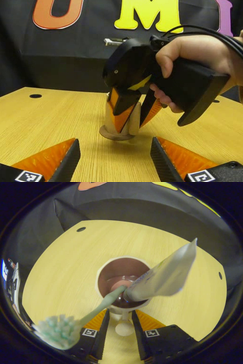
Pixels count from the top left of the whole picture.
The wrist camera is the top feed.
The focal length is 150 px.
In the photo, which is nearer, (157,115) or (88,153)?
(88,153)

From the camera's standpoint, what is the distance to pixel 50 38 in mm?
576

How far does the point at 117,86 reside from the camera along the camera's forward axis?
0.218 m

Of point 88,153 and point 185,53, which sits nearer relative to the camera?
point 185,53

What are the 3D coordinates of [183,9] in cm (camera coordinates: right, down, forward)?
(32.0, -46.1, 61.3)

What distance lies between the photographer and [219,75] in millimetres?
136

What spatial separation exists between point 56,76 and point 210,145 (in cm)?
64.2

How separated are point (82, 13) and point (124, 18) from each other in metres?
0.197

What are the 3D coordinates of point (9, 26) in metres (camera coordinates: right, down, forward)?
(-0.517, -0.327, 0.494)

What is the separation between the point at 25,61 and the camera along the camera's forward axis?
1.884ft

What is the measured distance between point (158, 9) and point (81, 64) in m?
0.473

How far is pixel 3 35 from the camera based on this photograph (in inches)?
19.60

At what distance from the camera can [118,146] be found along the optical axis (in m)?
0.281

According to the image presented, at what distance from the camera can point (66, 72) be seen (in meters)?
0.632

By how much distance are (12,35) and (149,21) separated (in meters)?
0.646

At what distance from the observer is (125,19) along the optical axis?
612 millimetres

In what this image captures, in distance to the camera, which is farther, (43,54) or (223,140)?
(43,54)

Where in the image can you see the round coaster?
(115, 137)
